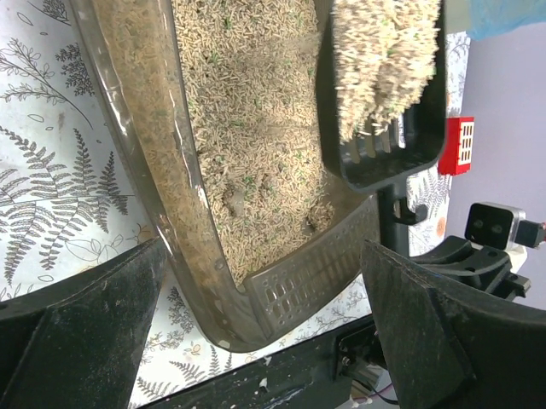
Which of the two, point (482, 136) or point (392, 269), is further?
point (482, 136)

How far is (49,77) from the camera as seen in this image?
21.6 centimetres

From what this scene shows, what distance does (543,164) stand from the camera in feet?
1.907

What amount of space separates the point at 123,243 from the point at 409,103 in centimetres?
23.7

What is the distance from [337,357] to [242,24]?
0.433 m

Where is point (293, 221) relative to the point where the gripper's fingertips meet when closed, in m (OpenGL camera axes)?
(0.032, 0.003, -0.224)

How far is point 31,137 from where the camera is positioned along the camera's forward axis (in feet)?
0.704

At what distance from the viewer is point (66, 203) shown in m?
0.232

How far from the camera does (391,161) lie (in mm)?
234

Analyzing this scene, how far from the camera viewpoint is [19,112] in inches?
8.21

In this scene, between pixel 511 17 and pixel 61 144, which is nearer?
pixel 61 144

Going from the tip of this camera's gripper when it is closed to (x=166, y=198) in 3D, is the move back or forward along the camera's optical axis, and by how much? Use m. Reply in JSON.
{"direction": "forward", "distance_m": 0.049}

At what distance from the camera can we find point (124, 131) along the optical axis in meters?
0.188

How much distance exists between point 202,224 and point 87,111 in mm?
120

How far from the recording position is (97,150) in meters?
0.240

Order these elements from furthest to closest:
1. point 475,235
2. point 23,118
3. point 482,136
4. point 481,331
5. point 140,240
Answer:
point 482,136 → point 475,235 → point 140,240 → point 23,118 → point 481,331

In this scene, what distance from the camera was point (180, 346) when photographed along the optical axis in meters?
0.308

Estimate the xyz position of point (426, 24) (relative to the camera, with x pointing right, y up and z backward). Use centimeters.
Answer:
(9.8, 11.3, -20.3)

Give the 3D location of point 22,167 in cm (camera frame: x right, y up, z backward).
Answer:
(-15.7, 2.6, -21.3)

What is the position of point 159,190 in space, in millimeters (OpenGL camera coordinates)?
(-63, 10, -197)

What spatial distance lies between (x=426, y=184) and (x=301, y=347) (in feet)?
1.172

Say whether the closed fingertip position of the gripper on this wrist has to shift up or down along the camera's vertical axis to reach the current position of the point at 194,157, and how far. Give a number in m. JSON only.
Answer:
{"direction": "up", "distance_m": 0.046}

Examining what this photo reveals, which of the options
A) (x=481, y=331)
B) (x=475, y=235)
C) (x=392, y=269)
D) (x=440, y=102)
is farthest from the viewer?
(x=475, y=235)

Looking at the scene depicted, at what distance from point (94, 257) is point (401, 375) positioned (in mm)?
225

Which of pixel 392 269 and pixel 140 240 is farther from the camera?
pixel 140 240

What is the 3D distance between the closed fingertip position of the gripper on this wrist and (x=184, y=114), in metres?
0.084

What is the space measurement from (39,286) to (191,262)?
0.111 metres
